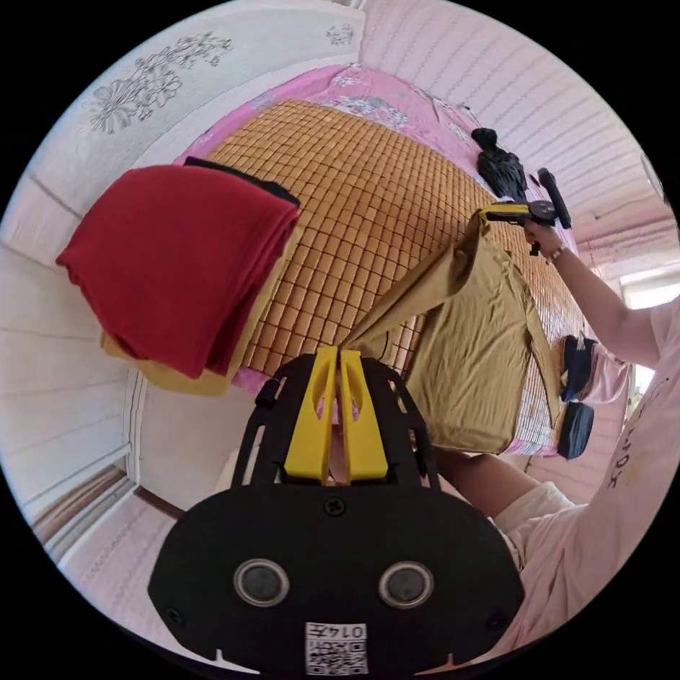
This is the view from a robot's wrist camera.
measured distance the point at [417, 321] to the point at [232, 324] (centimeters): 36.5
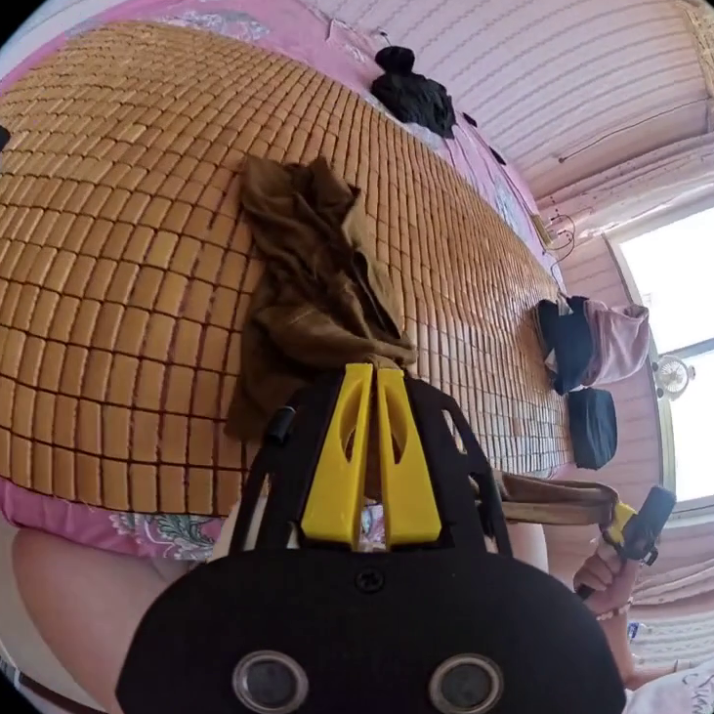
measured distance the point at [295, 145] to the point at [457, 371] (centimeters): 50.1
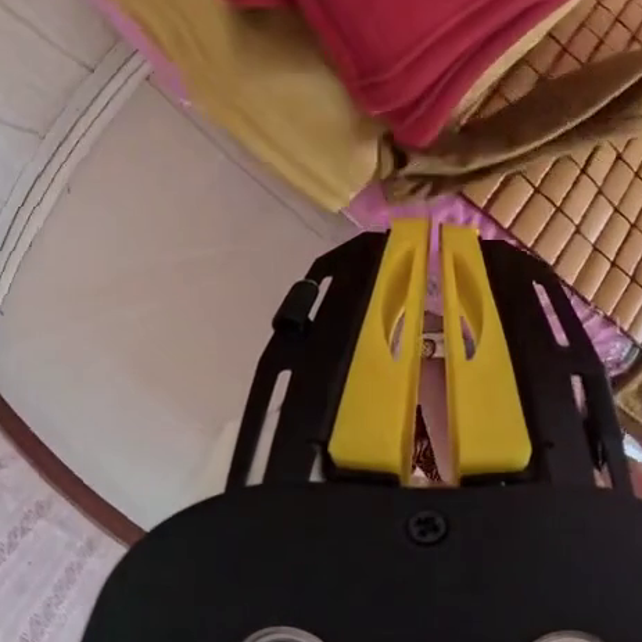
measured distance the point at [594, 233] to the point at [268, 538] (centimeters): 34.6
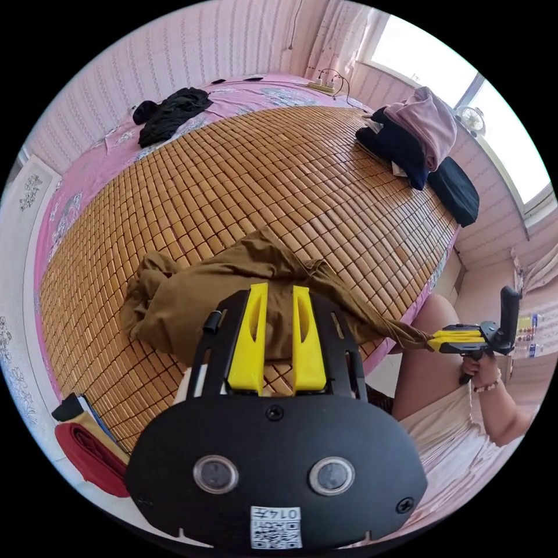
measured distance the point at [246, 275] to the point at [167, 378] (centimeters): 24.7
